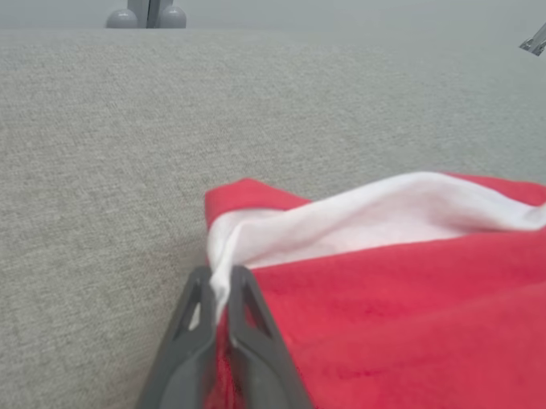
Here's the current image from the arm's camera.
depth at the spot at pixel [113, 291] = 116 mm
depth gap the spot at pixel [39, 83] vs the spot at pixel [165, 230] = 37 mm
the spot at pixel [414, 6] observed depth = 806 mm
depth of the spot at pixel [55, 344] = 99 mm
the spot at pixel [110, 303] distance from viewpoint = 113 mm
